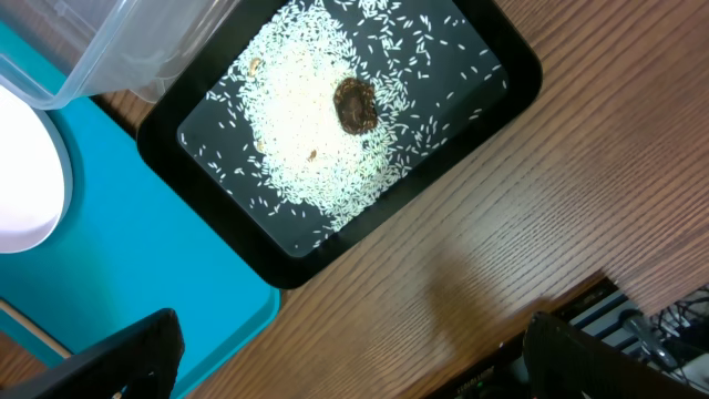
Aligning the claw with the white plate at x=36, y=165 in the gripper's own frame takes 12.1 in left and 1.7 in down.
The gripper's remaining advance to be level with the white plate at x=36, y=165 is 9.9 in.
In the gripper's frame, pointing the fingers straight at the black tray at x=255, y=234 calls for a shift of 3.6 in left and 4.0 in down.
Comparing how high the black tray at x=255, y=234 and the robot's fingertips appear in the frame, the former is higher.
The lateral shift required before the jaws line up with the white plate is 12.1 in left.
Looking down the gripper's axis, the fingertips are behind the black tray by 8.8 in.
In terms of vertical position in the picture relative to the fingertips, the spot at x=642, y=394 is further down.
